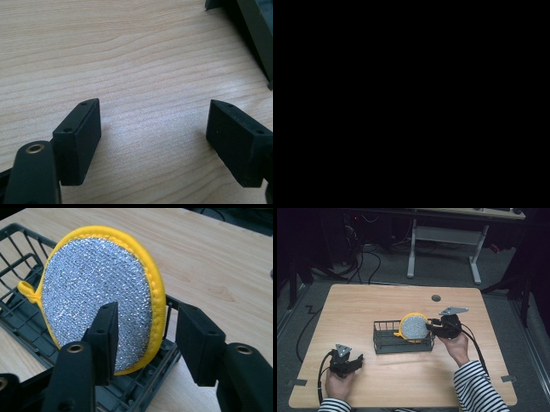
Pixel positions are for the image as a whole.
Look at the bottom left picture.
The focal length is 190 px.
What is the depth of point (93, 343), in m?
0.072
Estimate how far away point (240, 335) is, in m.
0.229
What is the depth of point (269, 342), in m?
0.221
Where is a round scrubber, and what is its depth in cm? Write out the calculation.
Pixel: (101, 295)
Opposite edges: (62, 239), (146, 364)
Apparent size = √((146 − 62)² + (364 − 239)²) = 151 px
True size ≈ 11.5 cm
Depth = focal length × true size ÷ apparent size = 190 × 11.5 ÷ 151 = 14.5 cm
